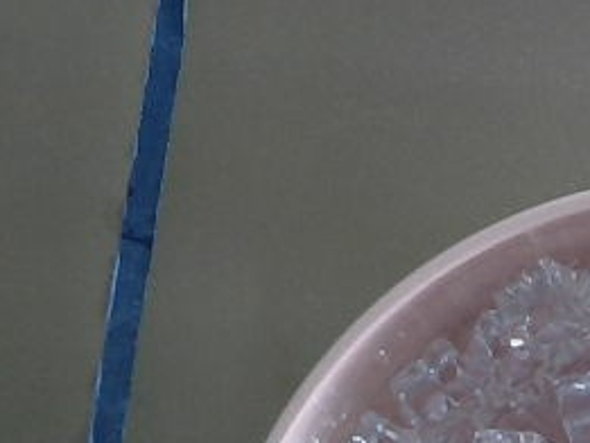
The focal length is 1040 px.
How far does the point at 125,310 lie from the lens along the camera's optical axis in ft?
1.06

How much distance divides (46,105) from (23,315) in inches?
2.50

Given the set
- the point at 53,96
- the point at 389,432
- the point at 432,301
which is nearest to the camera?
the point at 432,301

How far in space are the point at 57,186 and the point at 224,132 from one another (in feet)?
0.17

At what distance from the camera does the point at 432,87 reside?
1.017 ft

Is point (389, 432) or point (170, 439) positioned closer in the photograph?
point (389, 432)

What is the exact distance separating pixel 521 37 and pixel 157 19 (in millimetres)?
111

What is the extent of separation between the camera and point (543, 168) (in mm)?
305

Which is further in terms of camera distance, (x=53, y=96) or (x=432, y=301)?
(x=53, y=96)

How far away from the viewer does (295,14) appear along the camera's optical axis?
0.32 meters

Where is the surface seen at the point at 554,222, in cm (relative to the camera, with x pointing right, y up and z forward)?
(5.3, 0.0, 21.2)

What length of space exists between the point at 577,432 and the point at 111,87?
0.17 meters

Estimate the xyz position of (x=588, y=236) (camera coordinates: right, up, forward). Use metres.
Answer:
(0.066, -0.004, 0.232)

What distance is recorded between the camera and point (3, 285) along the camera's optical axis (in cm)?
32.9

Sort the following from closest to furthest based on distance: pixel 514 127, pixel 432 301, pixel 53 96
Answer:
pixel 432 301 < pixel 514 127 < pixel 53 96

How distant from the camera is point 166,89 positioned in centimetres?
32.2

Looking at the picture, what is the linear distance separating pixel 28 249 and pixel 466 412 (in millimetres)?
144

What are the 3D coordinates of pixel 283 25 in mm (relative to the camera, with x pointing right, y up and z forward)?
(-4, 60, 317)

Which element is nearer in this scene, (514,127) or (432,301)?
(432,301)

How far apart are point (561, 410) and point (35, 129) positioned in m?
0.18

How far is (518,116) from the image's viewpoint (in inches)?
12.05

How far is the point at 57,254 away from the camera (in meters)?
0.33

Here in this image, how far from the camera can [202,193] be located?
0.32 m
